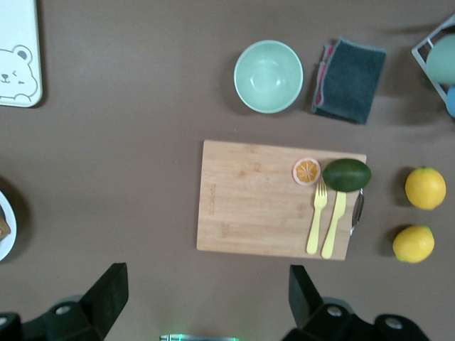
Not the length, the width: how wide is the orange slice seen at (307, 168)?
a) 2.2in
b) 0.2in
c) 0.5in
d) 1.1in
a

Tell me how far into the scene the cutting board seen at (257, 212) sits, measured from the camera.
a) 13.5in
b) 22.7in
b

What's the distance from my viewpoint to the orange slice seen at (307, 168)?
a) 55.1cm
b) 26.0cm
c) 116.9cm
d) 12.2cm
a

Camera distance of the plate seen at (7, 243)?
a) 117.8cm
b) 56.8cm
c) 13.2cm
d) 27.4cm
b

